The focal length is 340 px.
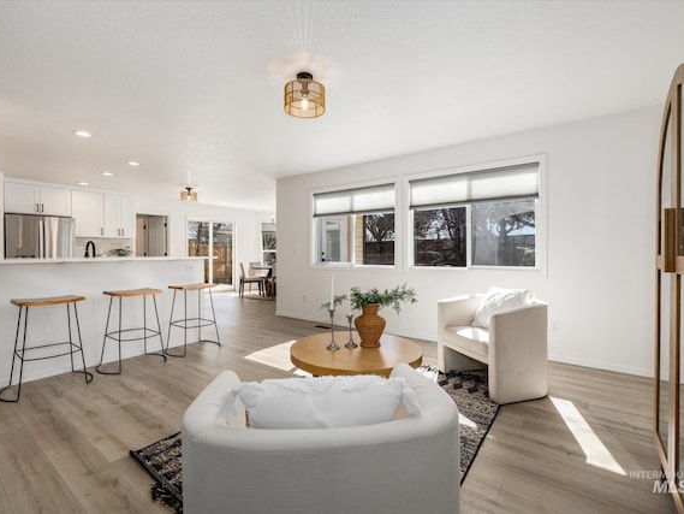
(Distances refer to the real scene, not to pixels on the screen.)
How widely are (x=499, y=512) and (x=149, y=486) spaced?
1.66 meters

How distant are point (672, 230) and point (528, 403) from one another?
5.80 feet

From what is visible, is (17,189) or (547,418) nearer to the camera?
(547,418)

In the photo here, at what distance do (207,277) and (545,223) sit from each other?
859cm

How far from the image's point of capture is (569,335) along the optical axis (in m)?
3.68

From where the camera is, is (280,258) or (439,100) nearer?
(439,100)

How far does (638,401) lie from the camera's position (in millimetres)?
2713

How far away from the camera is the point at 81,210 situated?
6.76 m

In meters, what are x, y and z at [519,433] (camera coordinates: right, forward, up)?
(1.13, 2.22, -1.12)

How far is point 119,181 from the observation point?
629 centimetres

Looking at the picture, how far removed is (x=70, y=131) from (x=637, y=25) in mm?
5053

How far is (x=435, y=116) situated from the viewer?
3421 mm

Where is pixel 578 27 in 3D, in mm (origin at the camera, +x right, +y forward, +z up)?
(1422, 2115, 1383)

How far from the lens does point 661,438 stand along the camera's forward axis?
1736mm

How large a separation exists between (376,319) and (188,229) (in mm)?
7991

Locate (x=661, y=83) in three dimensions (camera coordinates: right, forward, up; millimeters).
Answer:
(2561, 2841, 1390)

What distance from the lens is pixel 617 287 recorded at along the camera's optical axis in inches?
135

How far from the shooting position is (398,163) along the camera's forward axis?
4.82 m

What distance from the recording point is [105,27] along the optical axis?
2.02m

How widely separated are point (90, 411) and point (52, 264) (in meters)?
1.62

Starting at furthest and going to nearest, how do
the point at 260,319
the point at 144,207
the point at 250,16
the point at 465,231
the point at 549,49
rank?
the point at 144,207 > the point at 260,319 > the point at 465,231 > the point at 549,49 > the point at 250,16

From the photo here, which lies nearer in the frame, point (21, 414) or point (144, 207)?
point (21, 414)

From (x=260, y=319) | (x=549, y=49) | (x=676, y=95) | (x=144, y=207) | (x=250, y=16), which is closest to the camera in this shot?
(x=676, y=95)
